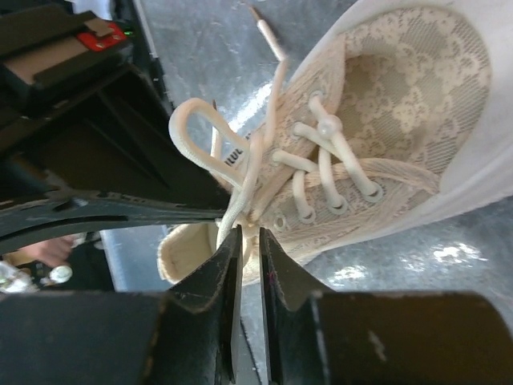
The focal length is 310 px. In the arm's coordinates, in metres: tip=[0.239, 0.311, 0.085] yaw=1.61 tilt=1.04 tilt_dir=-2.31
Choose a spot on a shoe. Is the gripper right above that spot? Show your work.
Shoe: pixel (419, 106)
Where the gripper would land: (345, 210)
Error right in the picture ≈ 0.056 m
Error up in the picture ≈ 0.059 m
Picture right, in the arm's axes = (cos(yaw), sin(yaw)) = (cos(1.61), sin(1.61)) = (-0.039, 0.999)
Picture up, in the arm's axes = (-sin(yaw), cos(yaw)) = (-0.999, -0.039)
Move = error right × picture right + error up × picture up = 0.056 × (-0.039, 0.999) + 0.059 × (-0.999, -0.039) = (-0.061, 0.054) m
Target = tip + move = (0.239, 0.311) + (-0.061, 0.054) = (0.178, 0.365) m
Length of the move = √((-0.061)² + 0.054²) = 0.081 m
Lined up (within 0.02 m)? 0.081 ≥ 0.02, so no
